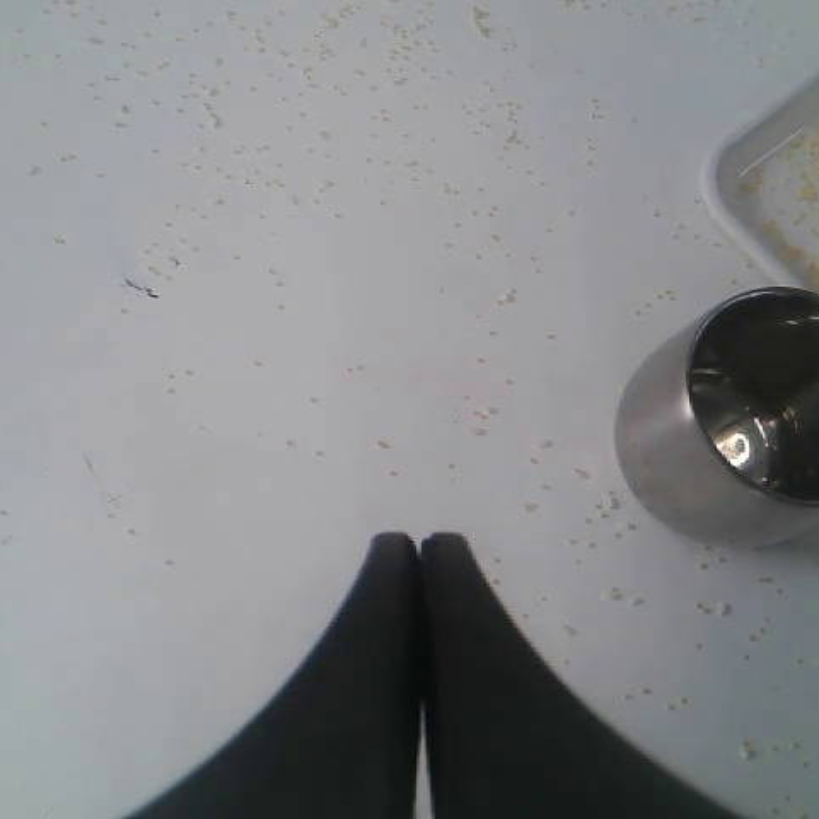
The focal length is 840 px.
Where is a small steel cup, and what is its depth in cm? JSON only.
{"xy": [761, 418], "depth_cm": 31.2}
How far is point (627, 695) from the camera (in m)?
0.292
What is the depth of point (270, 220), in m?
0.349
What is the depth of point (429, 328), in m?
0.337
